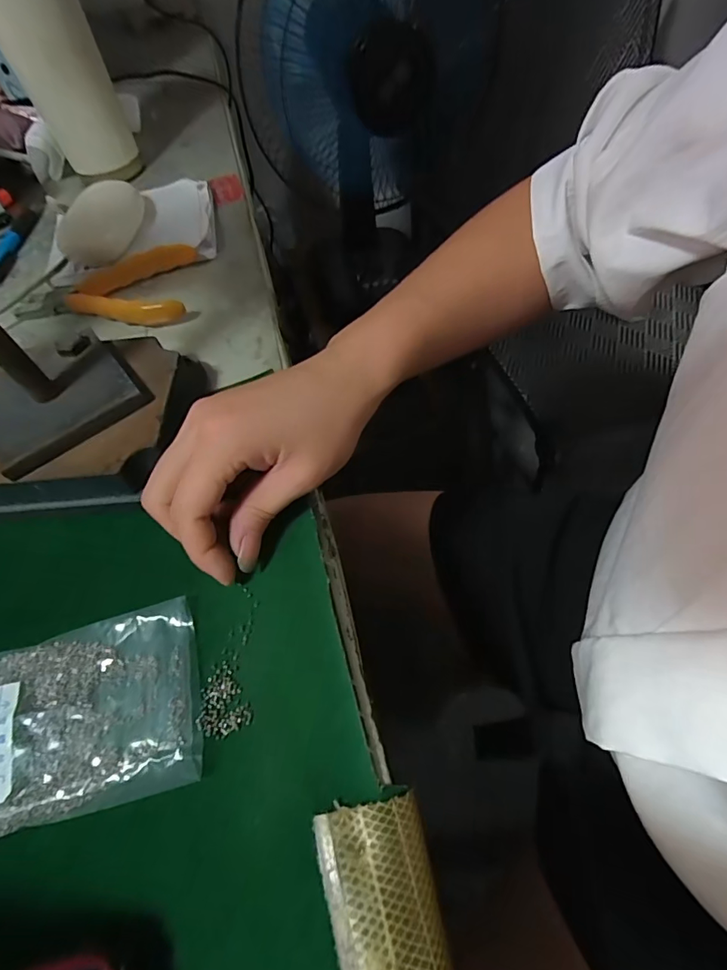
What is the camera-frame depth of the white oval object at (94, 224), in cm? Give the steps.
Edges: (131, 185), (70, 262)
Actual size across the view ≈ 8.2 cm
Size in the image = √((131 − 70)² + (262 − 185)²) = 98 px
Focal length ≈ 470 px
Depth = focal length × actual size / size in the image = 470 × 8.2 / 98 = 39.3 cm
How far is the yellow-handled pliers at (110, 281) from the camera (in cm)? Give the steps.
Edges: (17, 311), (187, 311)
Actual size across the view ≈ 13.2 cm
Size in the image = 187 − 17 = 170 px
Depth = focal length × actual size / size in the image = 470 × 13.2 / 170 = 36.5 cm
